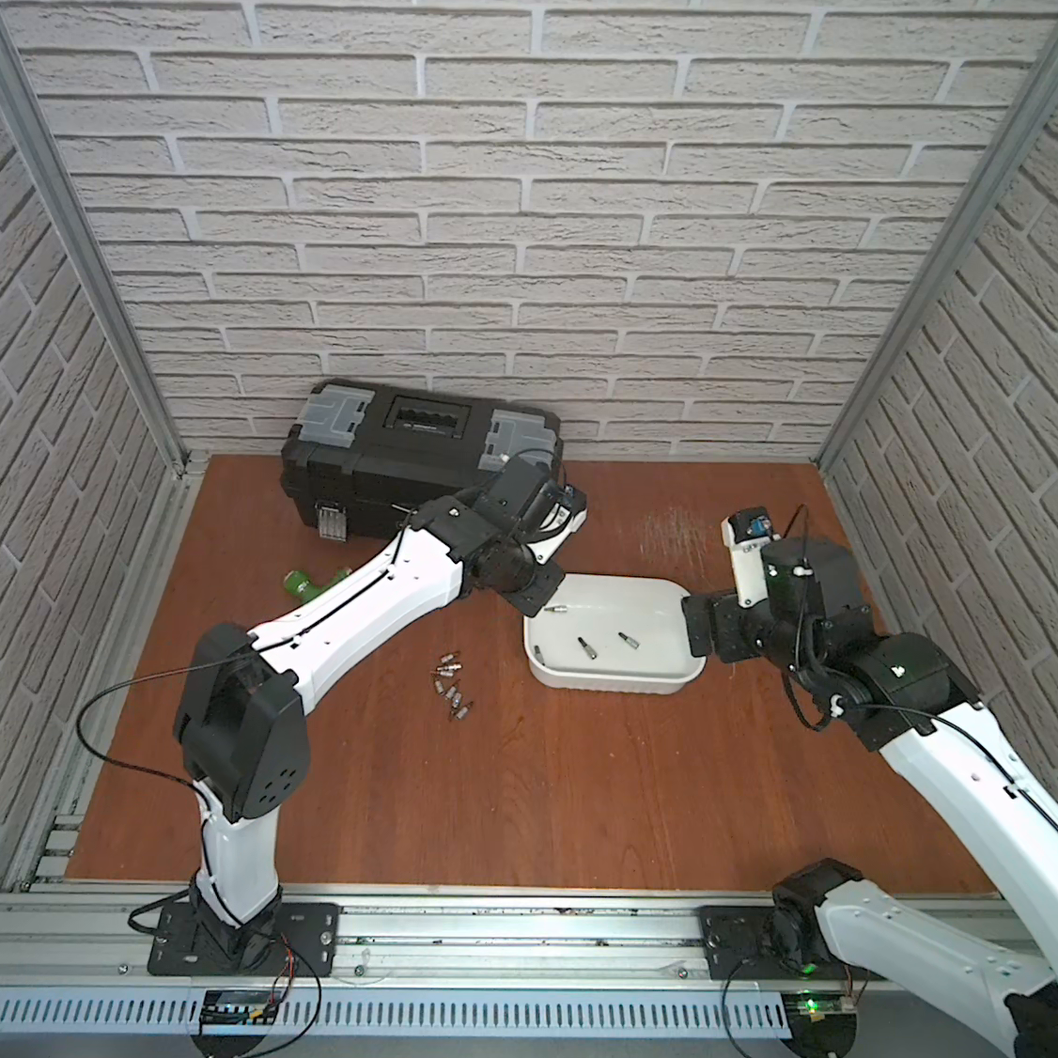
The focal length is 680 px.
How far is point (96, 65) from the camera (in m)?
0.79
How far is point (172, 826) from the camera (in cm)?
83.3
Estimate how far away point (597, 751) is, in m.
0.90
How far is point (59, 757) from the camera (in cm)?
93.0
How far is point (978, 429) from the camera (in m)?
0.89
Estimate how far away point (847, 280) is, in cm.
99.8
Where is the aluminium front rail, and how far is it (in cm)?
(446, 966), 74.1 cm
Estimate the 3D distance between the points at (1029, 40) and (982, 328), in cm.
31.7
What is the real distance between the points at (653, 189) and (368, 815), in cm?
88.2
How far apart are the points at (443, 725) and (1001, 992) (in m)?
0.60
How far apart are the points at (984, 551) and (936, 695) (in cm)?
53.6
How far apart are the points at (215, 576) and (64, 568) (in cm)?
21.0
